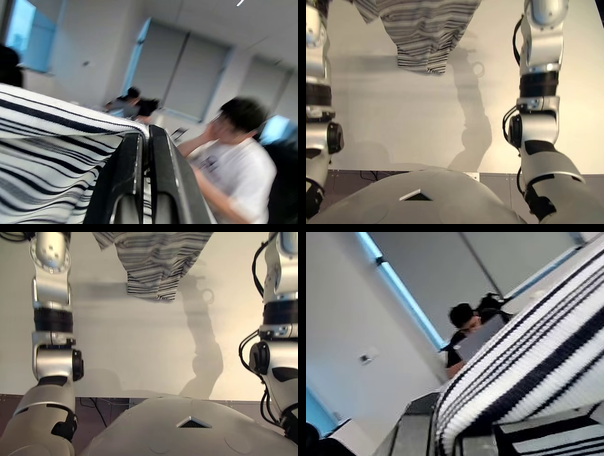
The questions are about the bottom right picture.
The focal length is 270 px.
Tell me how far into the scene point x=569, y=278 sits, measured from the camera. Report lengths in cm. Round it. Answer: Roughly 9cm.
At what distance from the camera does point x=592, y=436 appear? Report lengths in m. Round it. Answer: Roughly 0.08m.
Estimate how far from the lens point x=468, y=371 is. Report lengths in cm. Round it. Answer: Roughly 8cm.
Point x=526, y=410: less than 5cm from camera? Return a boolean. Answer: False
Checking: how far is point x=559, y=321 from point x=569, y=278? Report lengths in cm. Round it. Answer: Roughly 2cm.
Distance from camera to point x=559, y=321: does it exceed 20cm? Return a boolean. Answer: False
